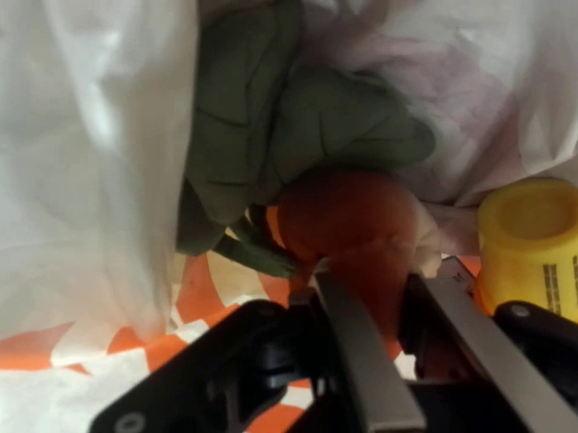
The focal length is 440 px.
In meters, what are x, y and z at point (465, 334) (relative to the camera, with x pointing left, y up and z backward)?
(-0.041, -0.027, -0.103)

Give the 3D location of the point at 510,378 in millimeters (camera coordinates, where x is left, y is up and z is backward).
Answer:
(-43, -32, -87)

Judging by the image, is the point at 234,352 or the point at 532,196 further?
the point at 532,196

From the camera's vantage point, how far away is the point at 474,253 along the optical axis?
19.2cm

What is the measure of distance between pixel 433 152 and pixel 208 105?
8.2 cm

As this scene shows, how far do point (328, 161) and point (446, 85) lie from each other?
0.046 meters

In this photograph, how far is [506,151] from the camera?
0.160 m

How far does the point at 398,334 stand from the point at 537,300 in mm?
58

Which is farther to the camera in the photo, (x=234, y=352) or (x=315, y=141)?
(x=315, y=141)

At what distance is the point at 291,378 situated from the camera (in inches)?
4.68

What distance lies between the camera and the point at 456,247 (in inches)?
7.57

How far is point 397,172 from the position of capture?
0.569 feet

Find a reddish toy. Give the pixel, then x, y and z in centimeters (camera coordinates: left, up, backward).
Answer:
[350, 208], at (-2.1, 0.3, -14.8)

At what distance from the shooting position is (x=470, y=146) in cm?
16.5

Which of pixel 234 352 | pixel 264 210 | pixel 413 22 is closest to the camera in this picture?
pixel 234 352

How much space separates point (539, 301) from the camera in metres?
0.160

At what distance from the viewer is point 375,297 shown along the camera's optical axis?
135 mm

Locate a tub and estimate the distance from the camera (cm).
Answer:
(540, 253), 15.2 cm
